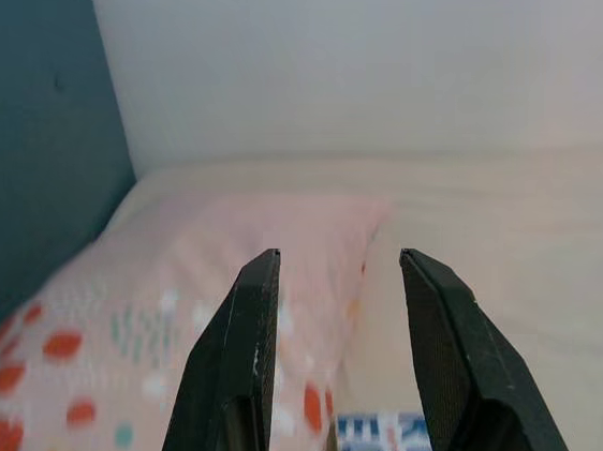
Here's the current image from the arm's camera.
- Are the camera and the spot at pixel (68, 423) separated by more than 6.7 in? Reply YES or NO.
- YES
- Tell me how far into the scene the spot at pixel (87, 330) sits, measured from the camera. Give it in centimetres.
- 35.7 cm
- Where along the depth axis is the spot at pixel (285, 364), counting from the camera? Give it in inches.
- 14.7 in
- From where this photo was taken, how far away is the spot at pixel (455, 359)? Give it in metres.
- 0.076 m
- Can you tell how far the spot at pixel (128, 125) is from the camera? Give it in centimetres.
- 92.7 cm
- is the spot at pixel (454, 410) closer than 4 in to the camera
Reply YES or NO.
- YES
